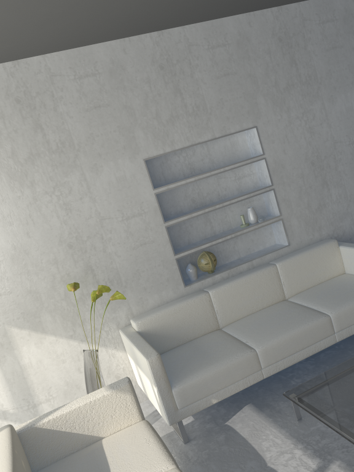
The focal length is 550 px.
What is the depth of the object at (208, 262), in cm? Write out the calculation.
Opposite edges: (208, 251), (208, 273)
Actual span: about 17.2 cm
Apparent span = 273 - 251 = 22 px
Depth = focal length * actual span / apparent span = 550 * 17.2 / 22 = 430.0 cm
